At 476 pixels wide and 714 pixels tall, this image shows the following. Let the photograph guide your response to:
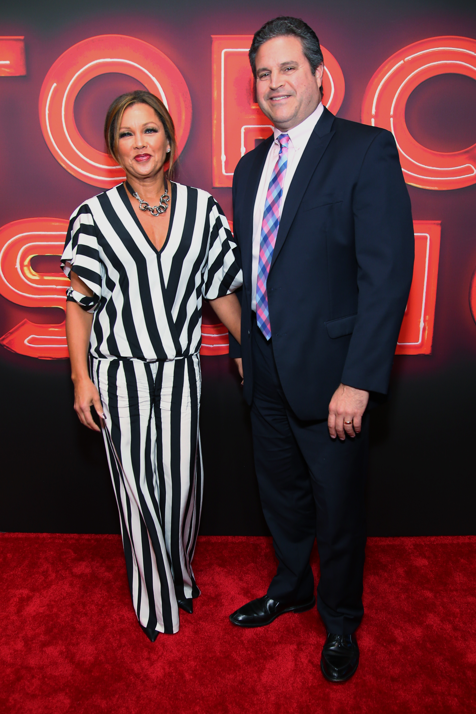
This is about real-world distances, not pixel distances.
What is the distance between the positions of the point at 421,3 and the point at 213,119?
862mm

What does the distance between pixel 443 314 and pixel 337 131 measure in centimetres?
97

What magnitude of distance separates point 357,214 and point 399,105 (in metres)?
0.85

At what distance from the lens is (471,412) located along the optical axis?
222 centimetres

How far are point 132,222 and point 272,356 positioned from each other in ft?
2.01

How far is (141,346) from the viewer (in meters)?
1.65

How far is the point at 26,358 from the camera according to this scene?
87.3 inches

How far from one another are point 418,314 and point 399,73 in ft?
3.03

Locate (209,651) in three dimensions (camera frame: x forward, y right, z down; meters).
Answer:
(1.73, -0.10, 0.99)

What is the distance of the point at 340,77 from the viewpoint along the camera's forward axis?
1.94m

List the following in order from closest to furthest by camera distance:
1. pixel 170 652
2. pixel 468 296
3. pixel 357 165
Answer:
pixel 357 165
pixel 170 652
pixel 468 296

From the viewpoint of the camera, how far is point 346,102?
196cm

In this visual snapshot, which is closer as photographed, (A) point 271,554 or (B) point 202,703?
(B) point 202,703

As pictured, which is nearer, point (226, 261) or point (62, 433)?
point (226, 261)

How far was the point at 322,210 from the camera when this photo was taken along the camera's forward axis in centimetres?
144

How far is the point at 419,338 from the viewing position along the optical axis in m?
2.14

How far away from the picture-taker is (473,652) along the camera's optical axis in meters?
1.71

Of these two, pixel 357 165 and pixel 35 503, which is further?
pixel 35 503

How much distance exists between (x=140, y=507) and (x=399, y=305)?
1064 millimetres

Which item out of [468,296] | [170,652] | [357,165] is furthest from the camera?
[468,296]

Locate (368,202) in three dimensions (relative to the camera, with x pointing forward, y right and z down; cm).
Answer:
(138, 35, -42)

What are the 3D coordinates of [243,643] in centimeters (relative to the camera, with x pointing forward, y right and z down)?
(176, 2, 98)

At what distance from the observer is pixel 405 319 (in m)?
2.12
